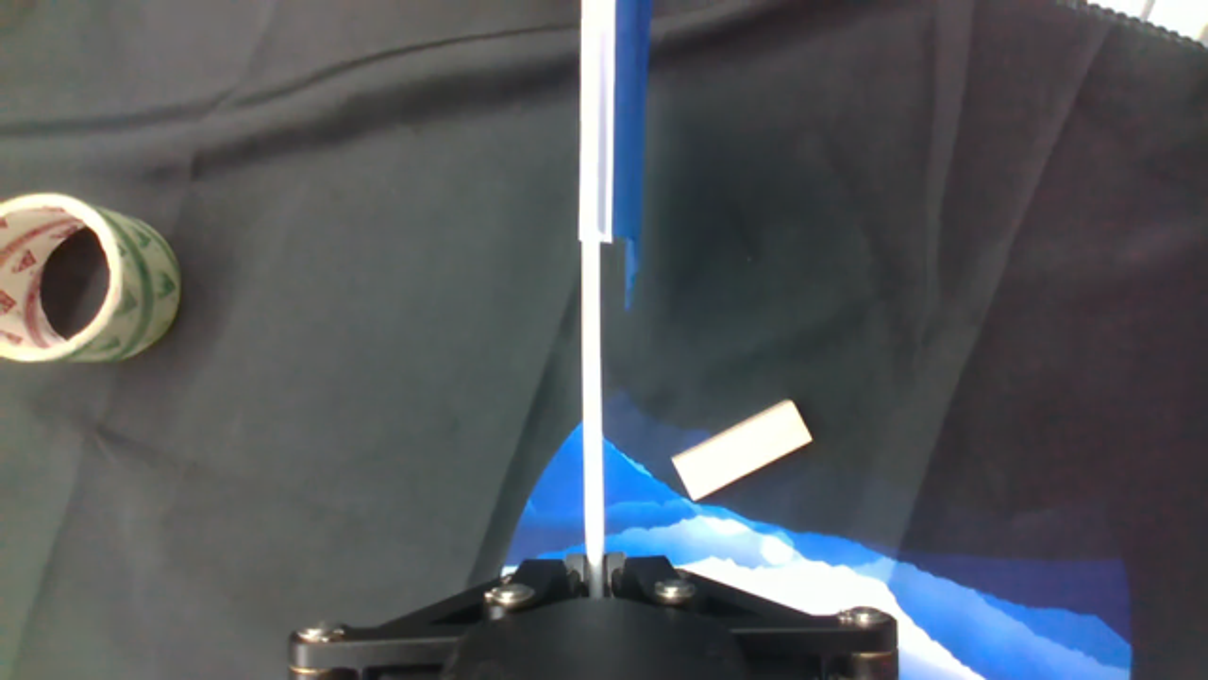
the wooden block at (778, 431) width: 2.7 cm
